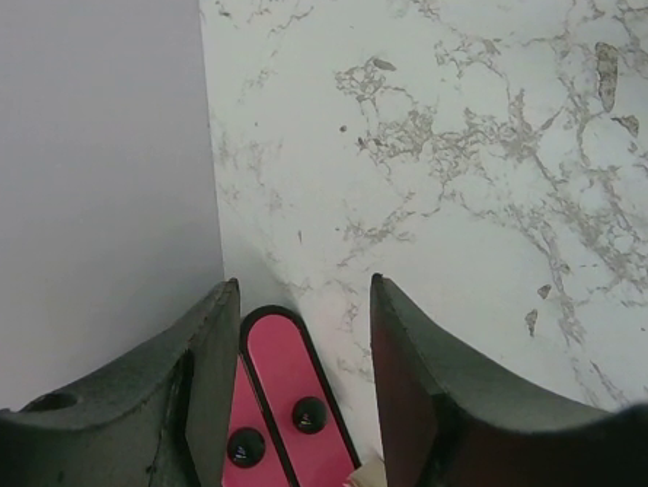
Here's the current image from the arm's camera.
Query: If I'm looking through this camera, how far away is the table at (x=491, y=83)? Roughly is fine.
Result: 269 mm.
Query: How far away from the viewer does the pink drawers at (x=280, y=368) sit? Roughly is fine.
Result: 494 mm.
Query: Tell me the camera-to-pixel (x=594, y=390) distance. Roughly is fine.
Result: 272 mm.
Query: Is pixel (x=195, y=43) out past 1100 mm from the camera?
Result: Nope.
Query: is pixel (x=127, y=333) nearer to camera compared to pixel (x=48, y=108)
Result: Nope.
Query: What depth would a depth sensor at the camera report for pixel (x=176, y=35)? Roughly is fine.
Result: 519 mm.
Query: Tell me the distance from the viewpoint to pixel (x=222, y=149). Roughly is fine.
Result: 566 mm.
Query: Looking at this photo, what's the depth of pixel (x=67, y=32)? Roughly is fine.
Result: 464 mm.
